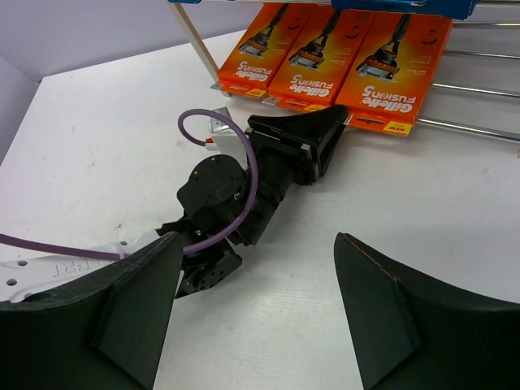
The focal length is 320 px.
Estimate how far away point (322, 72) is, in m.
0.442
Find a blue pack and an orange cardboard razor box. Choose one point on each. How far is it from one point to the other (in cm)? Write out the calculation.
Blue pack: at (452, 12), depth: about 23.3 cm
Orange cardboard razor box: at (383, 91), depth: about 39.7 cm
Gap in the image plane: about 1.5 cm
Depth gap = 39.7 - 23.3 = 16.4 cm
Total distance = sqrt(gap in the image plane^2 + depth gap^2) = sqrt(1.5^2 + 16.4^2) = 16.5 cm
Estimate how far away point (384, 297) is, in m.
0.086
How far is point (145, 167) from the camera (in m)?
0.560
